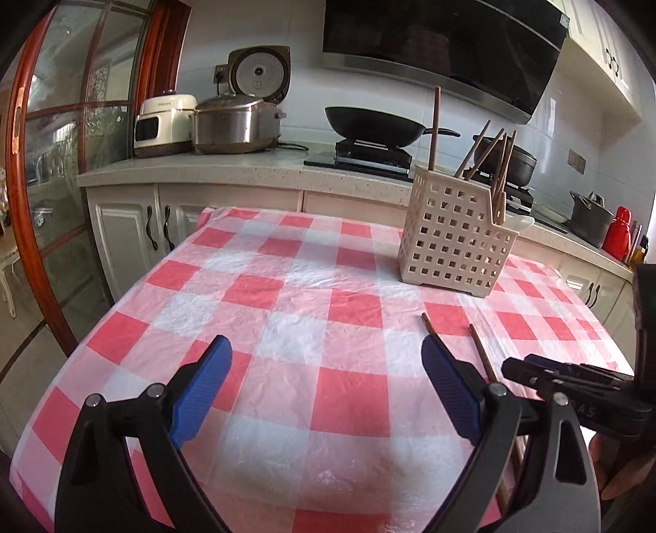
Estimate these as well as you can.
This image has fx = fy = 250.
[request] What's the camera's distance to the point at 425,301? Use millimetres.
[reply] 292 mm
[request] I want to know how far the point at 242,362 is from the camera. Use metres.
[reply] 0.186 m
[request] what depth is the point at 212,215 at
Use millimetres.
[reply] 469 mm
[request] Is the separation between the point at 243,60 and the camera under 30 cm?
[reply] no
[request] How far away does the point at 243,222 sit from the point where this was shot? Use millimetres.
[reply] 438 mm
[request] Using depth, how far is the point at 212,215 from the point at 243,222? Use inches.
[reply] 3.5 in
